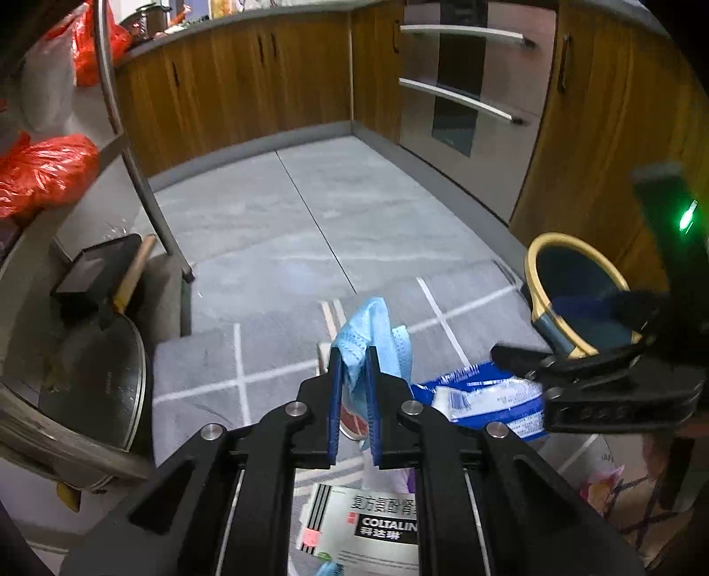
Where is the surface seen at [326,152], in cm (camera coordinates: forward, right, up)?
(121.0, -11.8, 67.5)

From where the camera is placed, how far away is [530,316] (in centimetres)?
31.0

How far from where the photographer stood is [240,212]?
0.89 metres

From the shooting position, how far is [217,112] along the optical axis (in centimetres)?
96.8

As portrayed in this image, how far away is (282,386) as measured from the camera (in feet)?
0.89

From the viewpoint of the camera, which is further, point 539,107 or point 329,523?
point 539,107

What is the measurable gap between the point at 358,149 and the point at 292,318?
116.6 centimetres

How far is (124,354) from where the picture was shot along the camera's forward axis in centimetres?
28.9

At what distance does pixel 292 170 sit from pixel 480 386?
3.683ft

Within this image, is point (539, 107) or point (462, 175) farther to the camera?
point (462, 175)

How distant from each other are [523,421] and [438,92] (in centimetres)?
80.9

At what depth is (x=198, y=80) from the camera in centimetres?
80.4

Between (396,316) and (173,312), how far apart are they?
1.520 feet

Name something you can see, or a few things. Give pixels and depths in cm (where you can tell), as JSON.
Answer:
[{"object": "grey lined mat", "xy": [212, 354], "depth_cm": 29.3}, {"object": "pan lid", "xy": [101, 381]}, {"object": "medicine box", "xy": [368, 527]}, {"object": "light blue face mask", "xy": [372, 323], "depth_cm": 12.6}, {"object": "oven", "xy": [465, 89], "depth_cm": 55.0}]

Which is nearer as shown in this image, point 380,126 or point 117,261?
point 117,261

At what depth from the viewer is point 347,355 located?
0.11 metres

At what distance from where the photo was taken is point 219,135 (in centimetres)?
106.2

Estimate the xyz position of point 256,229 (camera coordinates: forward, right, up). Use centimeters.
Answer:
(82.1, -30.1, 19.5)
